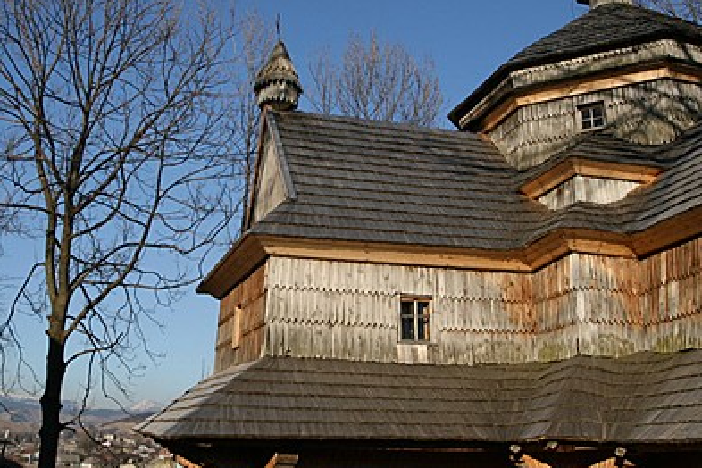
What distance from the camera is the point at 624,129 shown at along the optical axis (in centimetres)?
1302

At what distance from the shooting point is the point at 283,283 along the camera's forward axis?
33.5ft

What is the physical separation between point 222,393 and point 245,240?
230cm

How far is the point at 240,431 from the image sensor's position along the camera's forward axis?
8261mm

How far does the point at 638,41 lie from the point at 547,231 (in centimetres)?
479

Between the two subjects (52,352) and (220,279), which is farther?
(52,352)

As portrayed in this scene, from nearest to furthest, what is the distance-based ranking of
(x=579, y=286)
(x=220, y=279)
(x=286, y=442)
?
(x=286, y=442)
(x=579, y=286)
(x=220, y=279)

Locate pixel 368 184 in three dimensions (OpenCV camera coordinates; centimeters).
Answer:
(27, -76, 1177)

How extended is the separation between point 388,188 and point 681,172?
4.09 meters

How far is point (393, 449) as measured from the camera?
9139 millimetres

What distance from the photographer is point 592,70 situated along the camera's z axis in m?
13.4

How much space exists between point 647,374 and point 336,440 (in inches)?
154

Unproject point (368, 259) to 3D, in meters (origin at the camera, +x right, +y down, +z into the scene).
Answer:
(0.24, 0.35, 10.57)

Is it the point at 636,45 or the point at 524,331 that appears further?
the point at 636,45

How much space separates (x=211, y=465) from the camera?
898cm

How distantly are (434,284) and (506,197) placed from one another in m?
2.45

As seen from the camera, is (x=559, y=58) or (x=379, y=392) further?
(x=559, y=58)

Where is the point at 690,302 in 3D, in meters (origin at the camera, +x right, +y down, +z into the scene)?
(4.12, 0.83, 9.66)

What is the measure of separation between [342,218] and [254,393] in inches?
114

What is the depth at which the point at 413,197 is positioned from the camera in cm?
1174

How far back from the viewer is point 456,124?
53.3 feet

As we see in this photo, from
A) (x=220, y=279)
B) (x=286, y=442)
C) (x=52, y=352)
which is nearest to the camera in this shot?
(x=286, y=442)

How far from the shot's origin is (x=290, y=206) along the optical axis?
10647 millimetres
